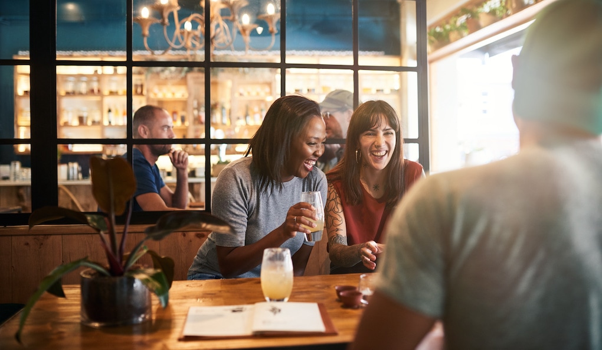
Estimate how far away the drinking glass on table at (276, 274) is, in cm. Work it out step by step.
Opposite edges: (276, 247), (277, 301)
Actual size ~ 15.2 cm
Size in the image = sqrt((277 - 276)**2 + (301 - 247)**2) = 54 px
Focal length ~ 500 px
Distance from the camera = focal length * actual size / size in the image = 500 * 15.2 / 54 = 140.7 cm
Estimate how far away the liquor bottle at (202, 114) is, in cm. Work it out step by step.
Opposite edges: (203, 104), (203, 124)
Actual size ~ 12.2 cm
Size in the image = 124 - 104 = 20 px
Distance from the camera = focal length * actual size / size in the image = 500 * 12.2 / 20 = 305.0 cm
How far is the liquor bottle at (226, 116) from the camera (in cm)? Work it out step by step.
Opposite edges: (224, 105), (224, 124)
Actual size ~ 13.8 cm
Size in the image = 124 - 105 = 19 px
Distance from the camera = focal length * actual size / size in the image = 500 * 13.8 / 19 = 363.2 cm
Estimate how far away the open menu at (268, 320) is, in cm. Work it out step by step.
Opposite edges: (184, 323), (329, 318)
Actual size ~ 36.6 cm
Size in the image = sqrt((329 - 184)**2 + (323 - 318)**2) = 145 px
Distance from the camera = focal length * actual size / size in the image = 500 * 36.6 / 145 = 126.2 cm
